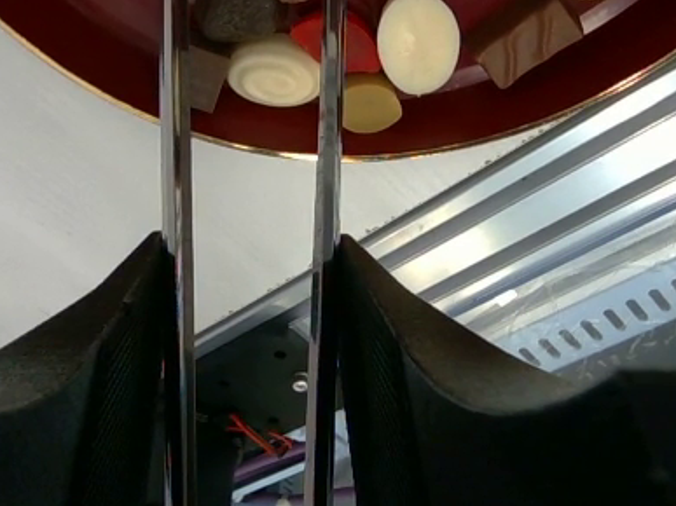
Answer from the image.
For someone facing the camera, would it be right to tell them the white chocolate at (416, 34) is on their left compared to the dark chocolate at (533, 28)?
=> No
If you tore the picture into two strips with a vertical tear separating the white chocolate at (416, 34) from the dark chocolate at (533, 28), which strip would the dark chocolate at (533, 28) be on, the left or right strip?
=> Right
